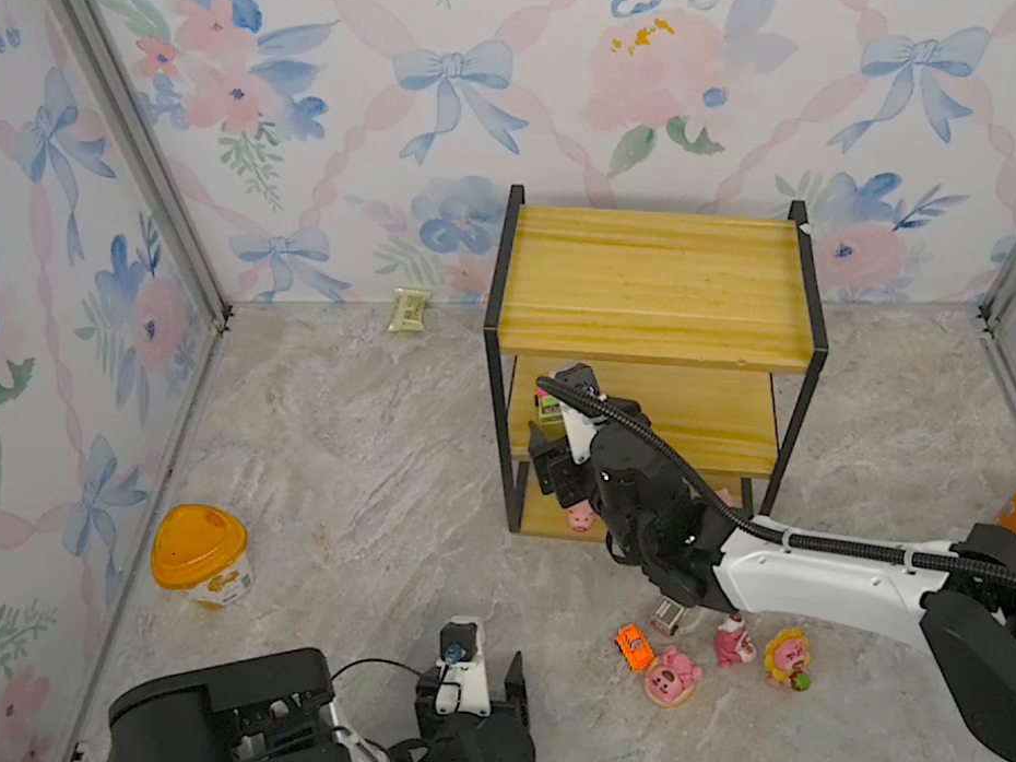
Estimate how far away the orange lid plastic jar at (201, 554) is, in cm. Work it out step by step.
Edge pixels: (201, 504), (201, 605)
True size ≈ 10.8 cm
Apparent size = 605 - 504 = 101 px
Focal length ≈ 820 px
Depth = focal length · true size / apparent size = 820 · 10.8 / 101 = 87.7 cm
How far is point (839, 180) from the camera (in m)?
1.09
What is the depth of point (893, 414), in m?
1.10
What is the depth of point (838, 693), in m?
0.88
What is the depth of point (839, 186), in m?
1.09
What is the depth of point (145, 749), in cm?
45.7
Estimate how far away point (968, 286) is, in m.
1.23
